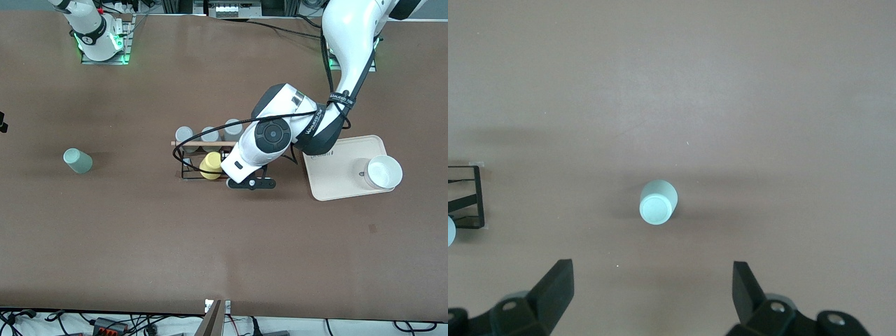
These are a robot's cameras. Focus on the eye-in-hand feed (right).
By how much should the gripper move forward to bring its tips level with the mint cup at pixel <657, 203>, in cm?
That'd be 30.3 cm.
